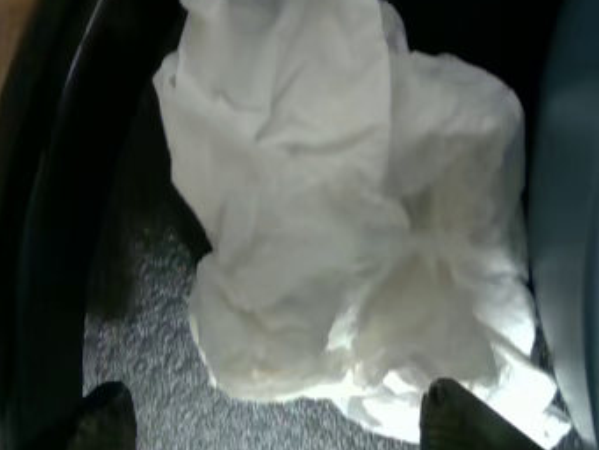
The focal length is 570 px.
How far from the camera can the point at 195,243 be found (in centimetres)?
11.0

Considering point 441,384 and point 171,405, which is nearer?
point 441,384

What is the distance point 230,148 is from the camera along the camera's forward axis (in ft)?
0.278

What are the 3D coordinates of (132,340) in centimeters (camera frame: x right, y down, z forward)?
(-3.3, 2.3, 11.4)

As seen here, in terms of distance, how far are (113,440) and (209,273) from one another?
28mm

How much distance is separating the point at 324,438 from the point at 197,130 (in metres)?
0.076

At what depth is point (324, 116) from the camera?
0.270ft

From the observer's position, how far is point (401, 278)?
92mm

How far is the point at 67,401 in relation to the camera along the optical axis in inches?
4.42

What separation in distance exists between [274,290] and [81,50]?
0.155 feet

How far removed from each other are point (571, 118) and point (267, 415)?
0.083 m

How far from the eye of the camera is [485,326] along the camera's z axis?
0.095m

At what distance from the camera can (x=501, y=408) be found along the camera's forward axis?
100 mm

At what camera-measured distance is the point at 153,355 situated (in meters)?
0.115

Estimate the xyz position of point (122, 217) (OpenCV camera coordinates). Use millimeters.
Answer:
(-33, -2, 106)

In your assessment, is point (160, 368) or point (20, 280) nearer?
point (20, 280)

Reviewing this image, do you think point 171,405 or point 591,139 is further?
point 171,405
